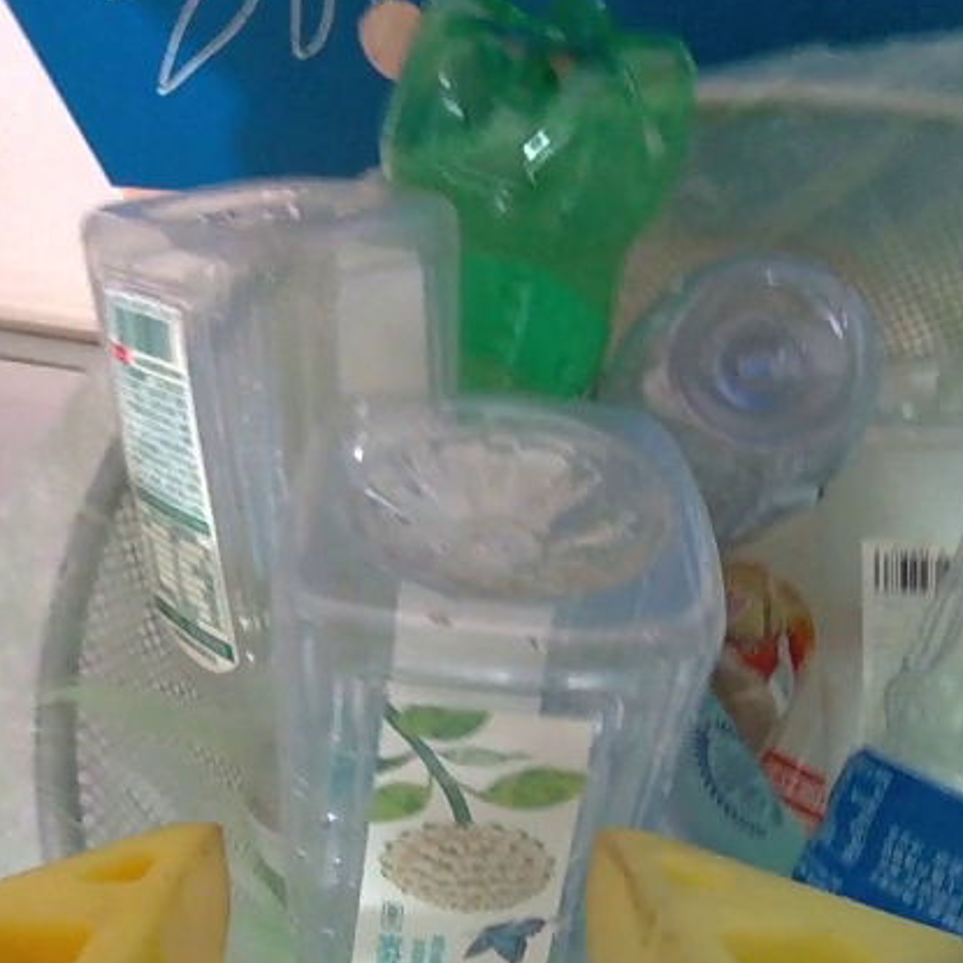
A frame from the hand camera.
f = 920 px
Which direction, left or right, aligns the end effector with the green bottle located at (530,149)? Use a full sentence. To grasp the green bottle located at (530,149), the jaws have to slide right.
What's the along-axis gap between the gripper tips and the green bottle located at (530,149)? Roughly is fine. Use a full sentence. Only counting the approach direction, the green bottle located at (530,149) is forward of the fingertip plane by 0.12m.
